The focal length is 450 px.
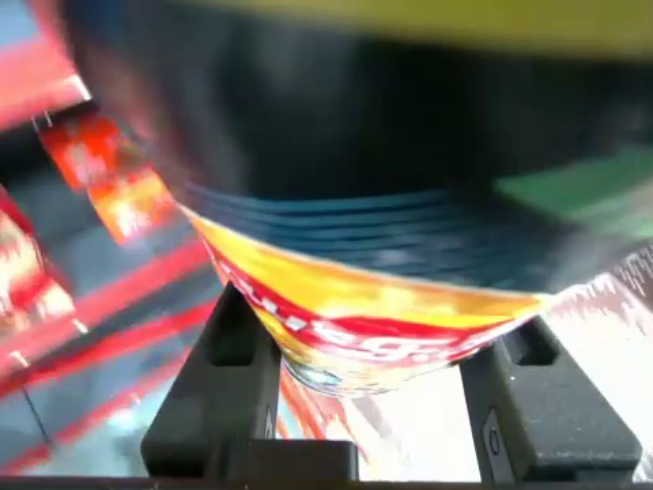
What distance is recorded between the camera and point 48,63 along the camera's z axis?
369 millimetres

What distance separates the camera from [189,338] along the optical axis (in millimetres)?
994

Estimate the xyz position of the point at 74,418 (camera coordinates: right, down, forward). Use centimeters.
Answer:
(-50.8, 35.0, 90.0)

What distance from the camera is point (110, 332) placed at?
3.163 ft

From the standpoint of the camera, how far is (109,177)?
28.08 inches

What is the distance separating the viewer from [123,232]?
0.698 metres

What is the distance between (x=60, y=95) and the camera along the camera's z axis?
38.1 cm

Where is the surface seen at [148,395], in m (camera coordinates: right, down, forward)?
(-0.376, 0.319, 0.948)

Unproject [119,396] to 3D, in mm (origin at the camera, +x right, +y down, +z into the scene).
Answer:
(-433, 318, 934)

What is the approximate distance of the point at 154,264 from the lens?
28.47 inches

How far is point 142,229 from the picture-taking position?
74.2cm

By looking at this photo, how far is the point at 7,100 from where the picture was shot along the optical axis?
1.200ft
